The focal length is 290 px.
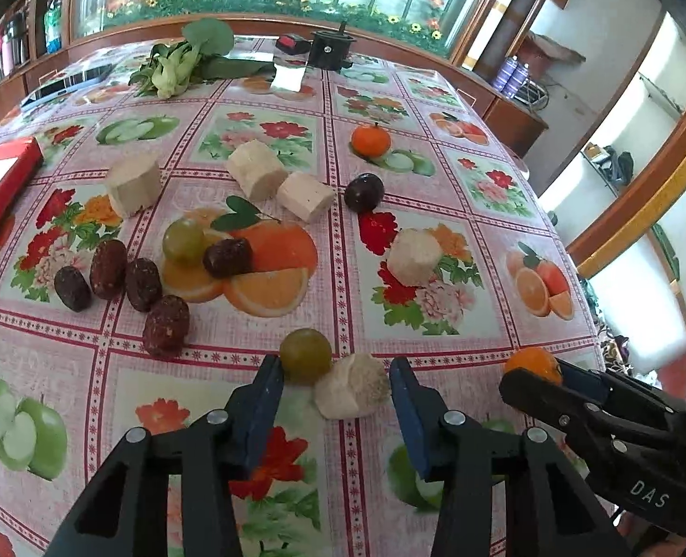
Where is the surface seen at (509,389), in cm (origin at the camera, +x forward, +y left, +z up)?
(11.2, -7.9, -5.1)

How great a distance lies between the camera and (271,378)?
99 millimetres

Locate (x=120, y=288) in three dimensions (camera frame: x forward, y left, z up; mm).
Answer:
(111, 109, -4)

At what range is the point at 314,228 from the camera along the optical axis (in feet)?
0.572

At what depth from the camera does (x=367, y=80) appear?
366 millimetres

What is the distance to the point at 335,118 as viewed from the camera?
0.861ft

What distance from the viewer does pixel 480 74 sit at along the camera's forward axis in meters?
1.084

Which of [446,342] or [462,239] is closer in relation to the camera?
[446,342]

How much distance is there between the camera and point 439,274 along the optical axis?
0.184m

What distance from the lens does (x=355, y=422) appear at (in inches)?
4.73

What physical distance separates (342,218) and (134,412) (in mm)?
162

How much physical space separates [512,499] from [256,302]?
0.134 m

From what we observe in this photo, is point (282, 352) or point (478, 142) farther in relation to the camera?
point (478, 142)

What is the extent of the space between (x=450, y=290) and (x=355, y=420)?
10.3 centimetres

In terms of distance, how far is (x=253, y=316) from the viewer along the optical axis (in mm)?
134

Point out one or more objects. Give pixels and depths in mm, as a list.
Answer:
- white chunk [352,391]: 104 mm
- table [504,299]: 187 mm
- plum [364,192]: 179 mm
- green grape [305,355]: 112 mm

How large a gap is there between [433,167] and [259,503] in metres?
0.288

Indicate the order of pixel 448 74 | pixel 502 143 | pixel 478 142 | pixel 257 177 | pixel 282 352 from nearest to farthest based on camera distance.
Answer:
1. pixel 282 352
2. pixel 257 177
3. pixel 478 142
4. pixel 448 74
5. pixel 502 143
